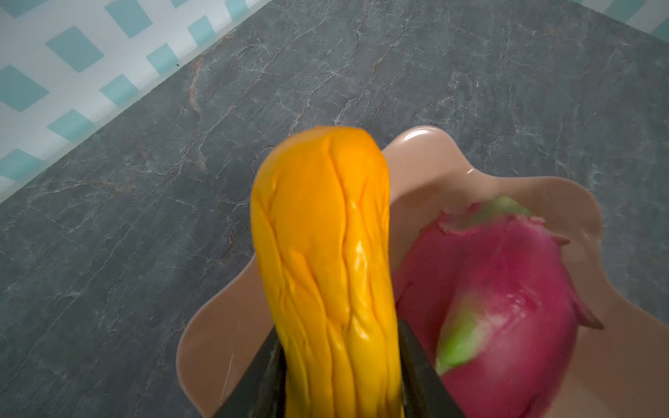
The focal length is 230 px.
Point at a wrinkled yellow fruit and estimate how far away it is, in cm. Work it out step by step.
Position in the image: (321, 189)
Edges: (262, 278), (389, 270)
Size in pixels = sqrt((389 - 262)^2 + (278 - 270)^2) = 127 px
Real size ≈ 4.0 cm
Distance from the camera = focal length * real size / size in pixels = 230 * 4.0 / 127 = 7.2 cm
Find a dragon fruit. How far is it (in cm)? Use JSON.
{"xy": [493, 309], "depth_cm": 9.8}
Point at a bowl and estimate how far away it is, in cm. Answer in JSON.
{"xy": [607, 359], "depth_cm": 13.2}
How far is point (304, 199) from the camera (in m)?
0.067
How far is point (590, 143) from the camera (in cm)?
23.0
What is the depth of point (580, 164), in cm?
22.2
